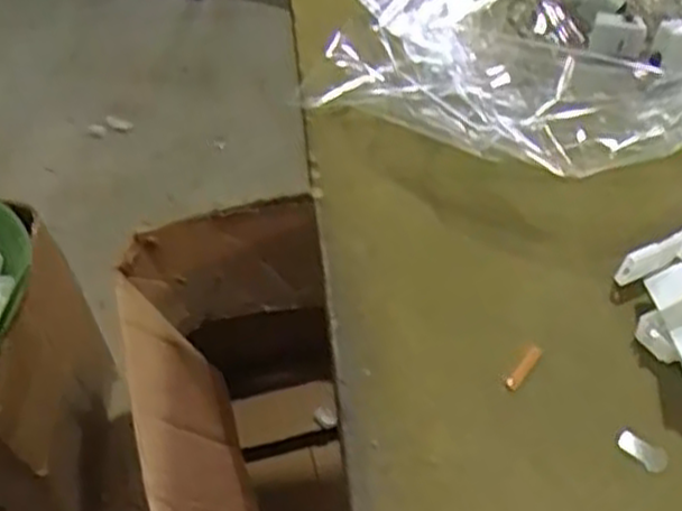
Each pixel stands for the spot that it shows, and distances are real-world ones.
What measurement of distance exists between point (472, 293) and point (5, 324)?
0.64 metres

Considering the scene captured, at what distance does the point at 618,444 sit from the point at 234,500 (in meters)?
0.54

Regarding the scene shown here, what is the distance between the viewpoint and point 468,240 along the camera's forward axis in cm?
37.1

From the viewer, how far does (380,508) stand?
0.962ft

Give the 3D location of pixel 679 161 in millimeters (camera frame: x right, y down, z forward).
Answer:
(160, -44, 402)

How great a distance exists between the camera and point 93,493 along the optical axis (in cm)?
108.1

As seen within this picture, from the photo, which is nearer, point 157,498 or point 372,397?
point 372,397

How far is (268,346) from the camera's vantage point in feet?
3.67

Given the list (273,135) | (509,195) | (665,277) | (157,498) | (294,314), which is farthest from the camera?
(273,135)

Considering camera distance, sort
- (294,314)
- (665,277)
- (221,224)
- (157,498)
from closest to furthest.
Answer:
(665,277) < (157,498) < (221,224) < (294,314)

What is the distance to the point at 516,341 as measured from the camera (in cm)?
33.8

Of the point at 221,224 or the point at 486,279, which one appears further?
the point at 221,224

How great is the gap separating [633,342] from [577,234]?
6.0 centimetres

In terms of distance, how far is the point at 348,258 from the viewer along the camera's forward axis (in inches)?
14.45

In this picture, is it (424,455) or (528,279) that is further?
(528,279)

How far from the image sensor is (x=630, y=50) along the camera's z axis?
18.03 inches

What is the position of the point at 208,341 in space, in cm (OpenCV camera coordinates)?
(-16.7, 10.8, 106.4)

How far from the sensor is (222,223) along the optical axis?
963 millimetres

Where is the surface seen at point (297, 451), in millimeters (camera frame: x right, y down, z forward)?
(-55, 251, 1087)

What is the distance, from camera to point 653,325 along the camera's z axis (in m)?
0.33

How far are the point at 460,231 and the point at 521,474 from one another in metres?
0.12

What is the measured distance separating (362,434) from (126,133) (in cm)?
127.4

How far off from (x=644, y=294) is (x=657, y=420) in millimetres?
58
